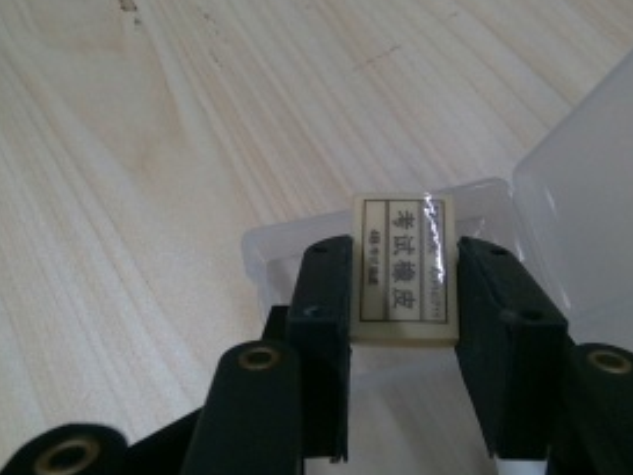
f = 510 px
| depth order the small cream eraser @ column 402, row 267 vs the spot at pixel column 323, row 142 - farther | the spot at pixel column 323, row 142 |
| the small cream eraser @ column 402, row 267 to the spot at pixel column 293, row 163 dist | 8.2 cm |
| true distance the spot at pixel column 256, row 142 to the spot at pixel column 214, row 170 | 1.6 cm |
| the spot at pixel column 386, row 246 distance to camera | 8.8 cm |
| camera depth of the spot at pixel column 293, row 163 | 16.1 cm |
